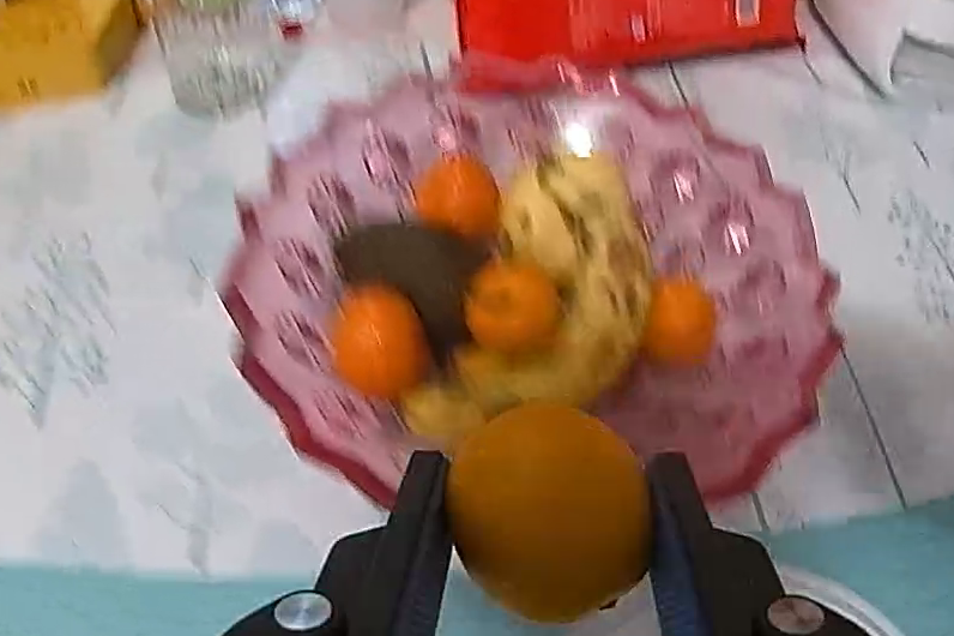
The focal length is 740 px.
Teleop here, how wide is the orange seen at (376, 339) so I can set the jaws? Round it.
The estimated width of the orange seen at (376, 339) is 4 centimeters.

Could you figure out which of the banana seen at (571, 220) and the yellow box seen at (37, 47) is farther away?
For the banana seen at (571, 220) versus the yellow box seen at (37, 47), the deeper object is the yellow box.

